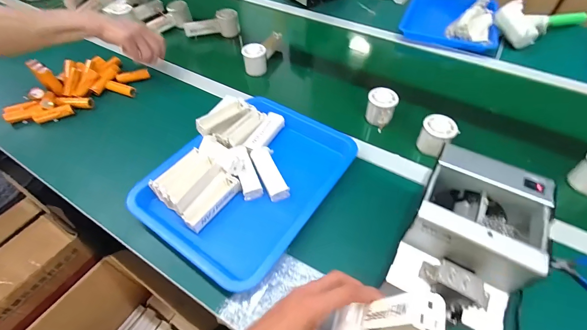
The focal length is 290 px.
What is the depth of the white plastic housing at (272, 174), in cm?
51.1
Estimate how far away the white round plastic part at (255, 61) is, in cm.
72.7
